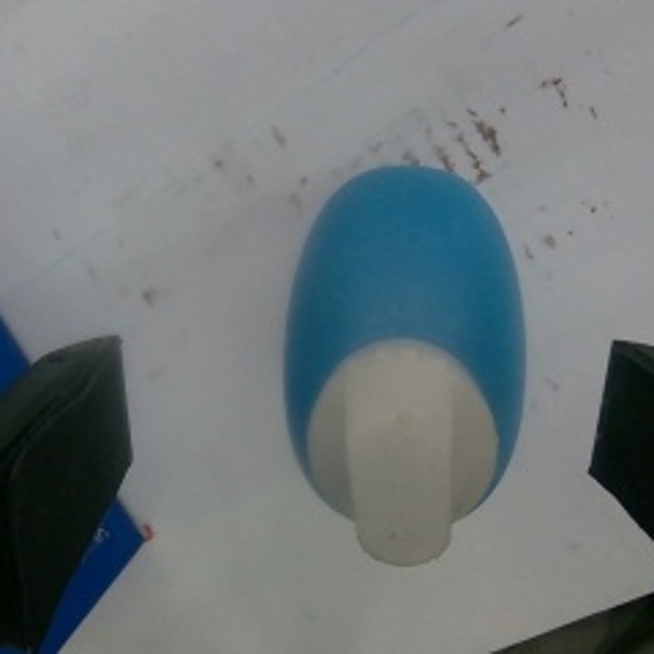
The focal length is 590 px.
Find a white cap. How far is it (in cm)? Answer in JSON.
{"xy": [401, 431], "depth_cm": 9.6}
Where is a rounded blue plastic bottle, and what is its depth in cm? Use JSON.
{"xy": [407, 320], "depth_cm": 11.4}
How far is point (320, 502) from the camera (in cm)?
31.4
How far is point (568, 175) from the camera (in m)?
0.26
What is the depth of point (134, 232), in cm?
29.8
